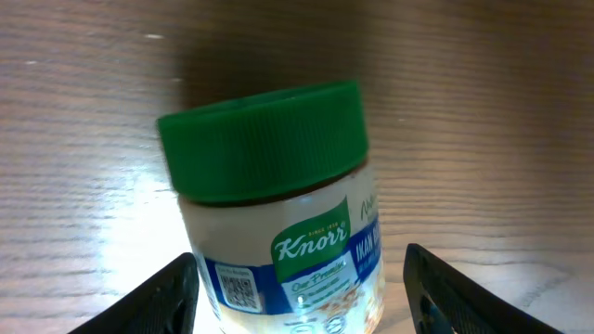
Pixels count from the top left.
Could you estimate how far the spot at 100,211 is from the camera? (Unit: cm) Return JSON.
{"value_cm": 12.8}

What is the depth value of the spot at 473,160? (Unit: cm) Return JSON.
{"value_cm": 16.8}

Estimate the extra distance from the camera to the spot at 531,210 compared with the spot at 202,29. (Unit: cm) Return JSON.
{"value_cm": 6.7}

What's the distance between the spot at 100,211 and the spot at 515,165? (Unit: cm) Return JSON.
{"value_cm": 21.9}

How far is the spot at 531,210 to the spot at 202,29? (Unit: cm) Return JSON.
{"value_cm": 21.4}

